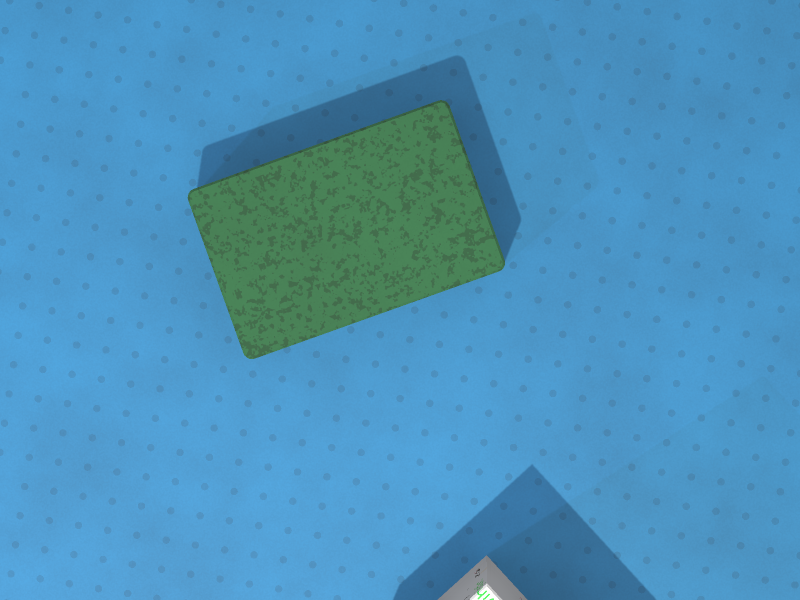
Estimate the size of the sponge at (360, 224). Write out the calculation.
Real span ≈ 11.0 cm
Edges: (216, 276), (476, 183)
Span in pixels = sqrt((476 - 216)^2 + (276 - 183)^2) = 276 px
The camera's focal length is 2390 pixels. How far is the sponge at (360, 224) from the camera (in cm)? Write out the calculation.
Distance from the camera = focal length * real span / span in pixels = 2390 * 11.0 / 276 = 95.3 cm
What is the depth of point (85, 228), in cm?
98.4
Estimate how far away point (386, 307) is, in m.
0.954
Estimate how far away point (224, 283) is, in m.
0.956
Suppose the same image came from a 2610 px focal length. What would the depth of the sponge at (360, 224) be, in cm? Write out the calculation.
Distance from the camera = focal length * real span / span in pixels = 2610 * 11.0 / 276 = 104.0 cm
